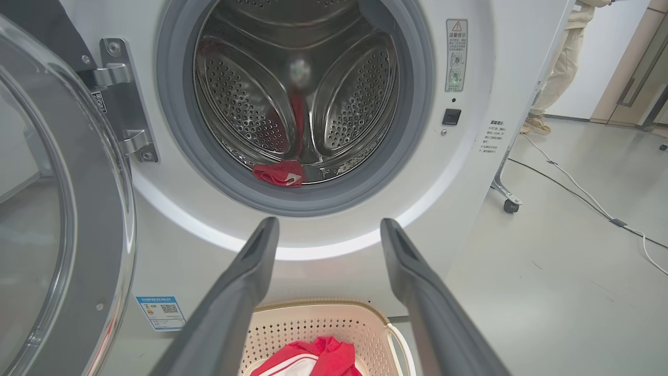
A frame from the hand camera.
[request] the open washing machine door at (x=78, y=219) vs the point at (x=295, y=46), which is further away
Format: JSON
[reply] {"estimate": "point at (x=295, y=46)"}
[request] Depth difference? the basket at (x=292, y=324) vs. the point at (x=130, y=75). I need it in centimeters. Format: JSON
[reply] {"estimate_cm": 19.5}
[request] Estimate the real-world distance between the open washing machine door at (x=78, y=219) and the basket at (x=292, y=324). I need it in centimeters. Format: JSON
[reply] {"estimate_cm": 35.1}
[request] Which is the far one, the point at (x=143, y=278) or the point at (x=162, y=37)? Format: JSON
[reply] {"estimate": "point at (x=143, y=278)"}
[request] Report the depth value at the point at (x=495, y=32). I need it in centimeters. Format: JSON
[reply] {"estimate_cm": 26.7}
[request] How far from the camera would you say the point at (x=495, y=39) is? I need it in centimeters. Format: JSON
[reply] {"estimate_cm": 27.1}
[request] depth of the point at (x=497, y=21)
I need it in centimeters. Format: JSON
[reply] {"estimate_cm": 26.1}
